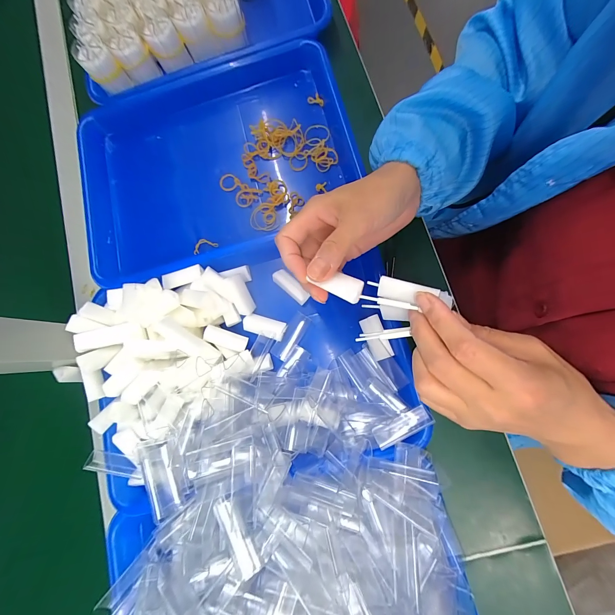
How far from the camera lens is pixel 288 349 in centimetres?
31.7

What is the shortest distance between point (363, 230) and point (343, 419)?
18.0 centimetres

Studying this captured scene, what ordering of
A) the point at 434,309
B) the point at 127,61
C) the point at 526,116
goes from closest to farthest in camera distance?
the point at 434,309 → the point at 526,116 → the point at 127,61

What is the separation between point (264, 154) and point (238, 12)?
158 mm

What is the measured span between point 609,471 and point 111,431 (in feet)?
1.408

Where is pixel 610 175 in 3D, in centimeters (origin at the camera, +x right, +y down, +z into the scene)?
(18.4, -8.0, 17.6)

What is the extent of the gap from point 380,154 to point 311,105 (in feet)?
0.560

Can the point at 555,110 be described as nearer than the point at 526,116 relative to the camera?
Yes

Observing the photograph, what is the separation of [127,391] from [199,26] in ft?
1.402

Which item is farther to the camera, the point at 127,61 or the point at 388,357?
the point at 127,61

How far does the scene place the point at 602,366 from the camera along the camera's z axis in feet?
0.660

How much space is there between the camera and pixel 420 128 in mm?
240

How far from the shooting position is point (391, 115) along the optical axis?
253 mm

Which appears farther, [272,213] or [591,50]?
[272,213]

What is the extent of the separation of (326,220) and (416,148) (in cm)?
9.2

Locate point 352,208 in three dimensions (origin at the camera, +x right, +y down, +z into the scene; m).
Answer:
(0.037, -0.080, 0.233)

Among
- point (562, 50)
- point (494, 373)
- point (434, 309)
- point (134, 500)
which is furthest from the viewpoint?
point (134, 500)

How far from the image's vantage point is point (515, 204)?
0.238 metres

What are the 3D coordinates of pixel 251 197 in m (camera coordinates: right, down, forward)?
(-0.068, -0.133, 0.352)

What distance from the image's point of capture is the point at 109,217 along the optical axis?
1.246ft

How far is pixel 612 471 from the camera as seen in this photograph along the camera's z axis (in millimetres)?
203

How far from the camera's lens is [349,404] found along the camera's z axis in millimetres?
292

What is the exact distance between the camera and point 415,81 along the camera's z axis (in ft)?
4.756
